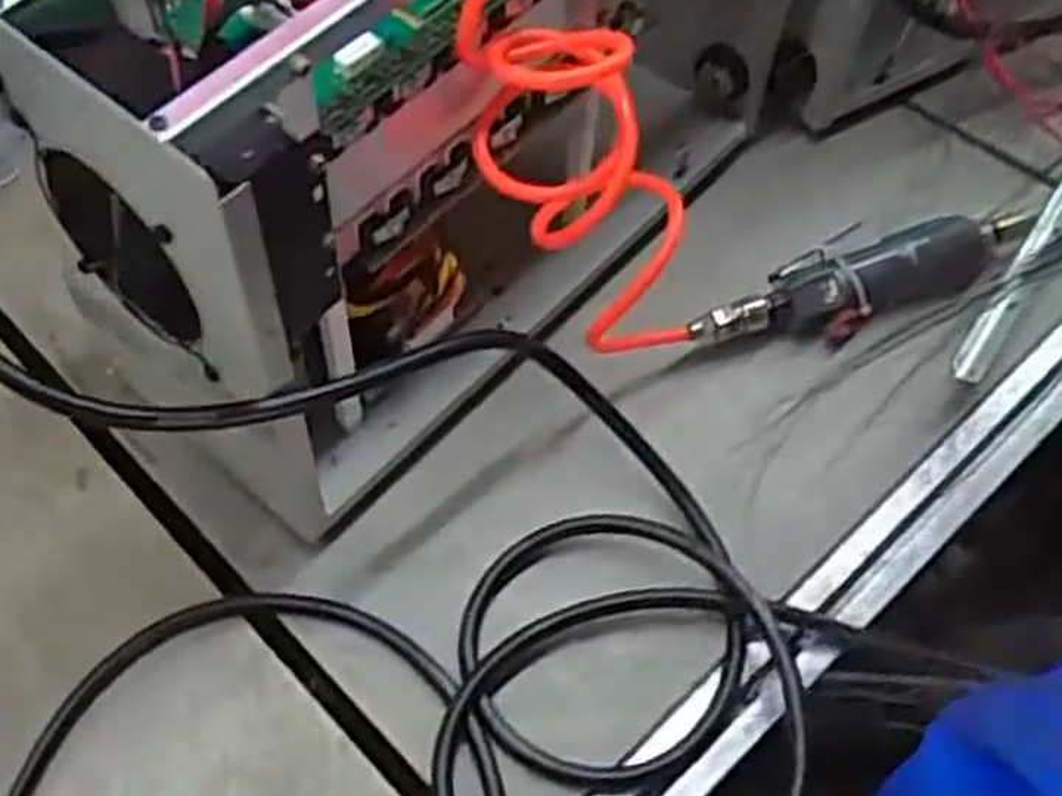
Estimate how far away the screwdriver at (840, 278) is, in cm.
74.1
